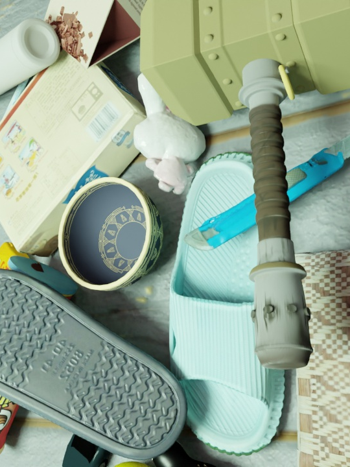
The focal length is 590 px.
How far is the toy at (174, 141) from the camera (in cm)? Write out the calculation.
Opposite edges: (140, 74), (180, 194)
Actual size across the view: about 12.5 cm
Size in the image = sqrt((180 - 140)^2 + (194 - 74)^2) = 126 px
Distance = focal length * actual size / size in the image = 590 * 12.5 / 126 = 58.5 cm
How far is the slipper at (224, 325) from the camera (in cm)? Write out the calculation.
Opposite edges: (201, 164), (246, 455)
Actual size across the view: about 26.5 cm
Size in the image = sqrt((246 - 201)^2 + (455 - 164)^2) = 294 px
Distance = focal length * actual size / size in the image = 590 * 26.5 / 294 = 53.2 cm
